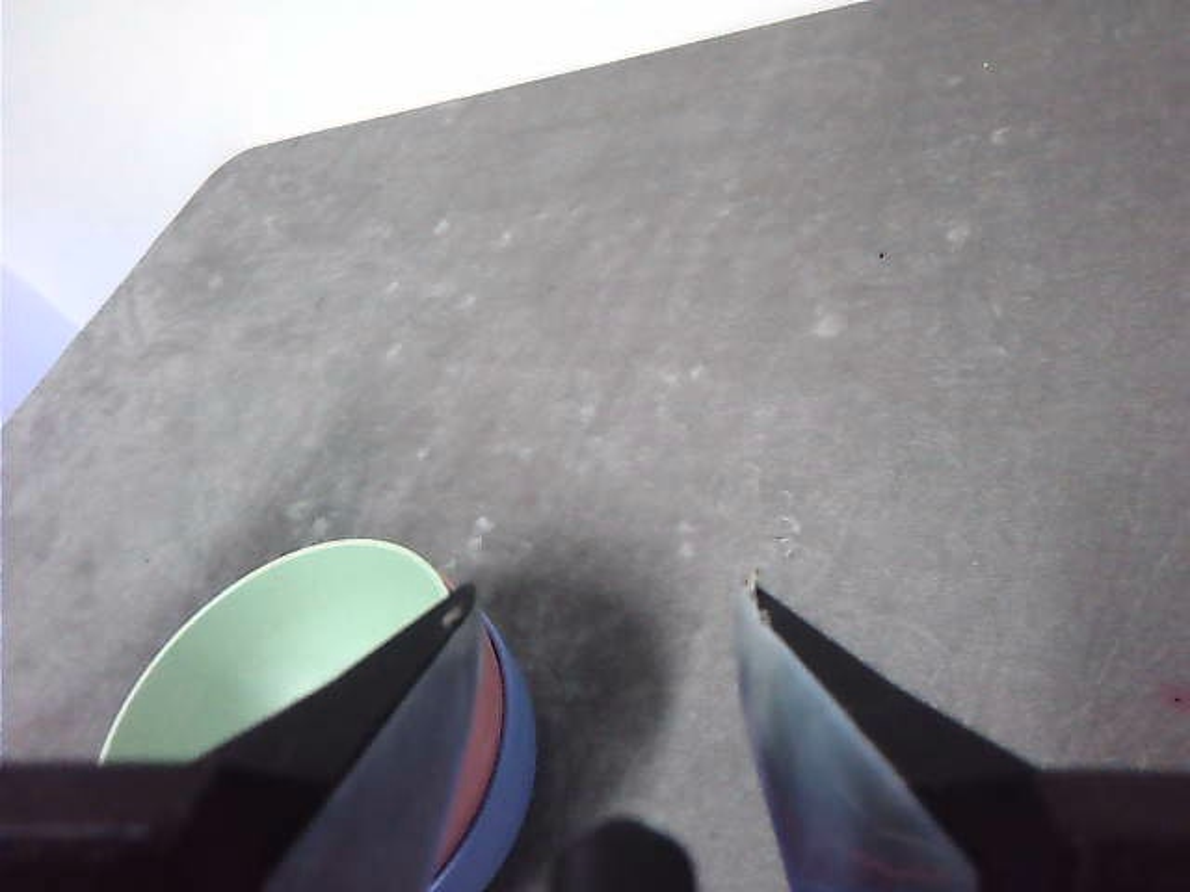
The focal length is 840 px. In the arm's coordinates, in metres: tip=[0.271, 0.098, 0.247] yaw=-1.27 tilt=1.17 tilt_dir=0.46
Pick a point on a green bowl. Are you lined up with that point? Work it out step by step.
Green bowl: at (279, 640)
Spot straight below the gripper: below the image
Offset right in the image ≈ -0.210 m
Offset up in the image ≈ 0.130 m
Image right, in the arm's axes = (cos(yaw), sin(yaw)) = (cos(-1.27), sin(-1.27)) = (0.296, -0.955)
Image up, in the arm's axes = (-sin(yaw), cos(yaw)) = (0.955, 0.296)
Move = offset right × image right + offset up × image up = -0.210 × (0.296, -0.955) + 0.130 × (0.955, 0.296) = (0.062, 0.239) m
Goal = tip + move = (0.271, 0.098) + (0.062, 0.239) = (0.333, 0.337) m
Length of the move = √(0.062² + 0.239²) = 0.247 m
Lined up (within 0.02 m)? 0.247 ≥ 0.02, so no
